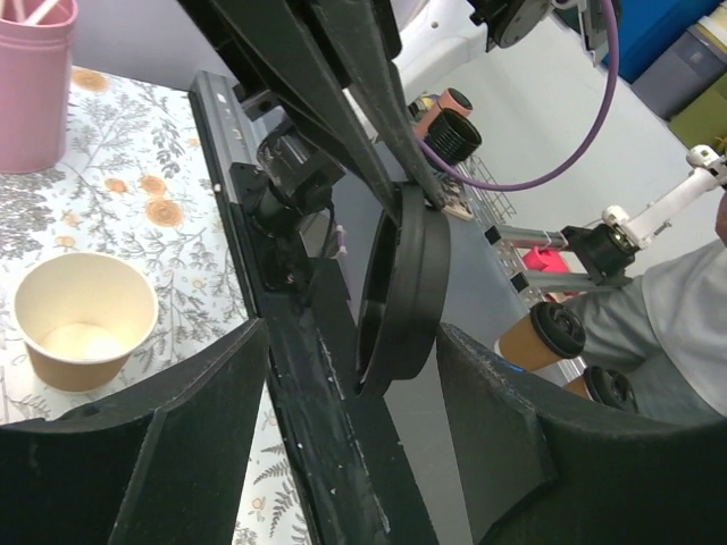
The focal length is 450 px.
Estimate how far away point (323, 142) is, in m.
0.190
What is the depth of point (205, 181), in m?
0.553
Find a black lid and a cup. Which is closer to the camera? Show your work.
Black lid: pixel (561, 332), depth ≈ 58.9 cm
Cup: pixel (34, 51), depth ≈ 34.8 cm
Depths: 34.8 < 58.9
Closer: cup
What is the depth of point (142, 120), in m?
0.556
